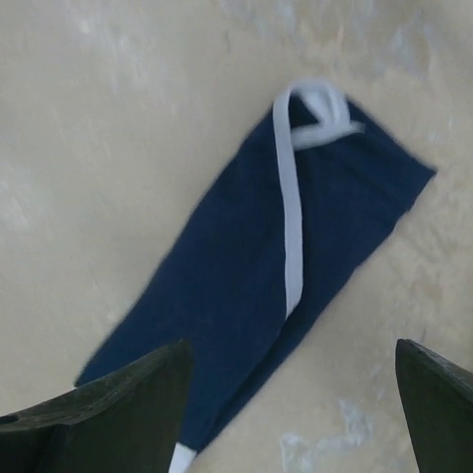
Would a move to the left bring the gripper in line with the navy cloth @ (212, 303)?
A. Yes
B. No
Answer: A.
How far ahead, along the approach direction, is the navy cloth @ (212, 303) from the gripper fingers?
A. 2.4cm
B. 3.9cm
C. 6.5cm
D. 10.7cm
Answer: C.
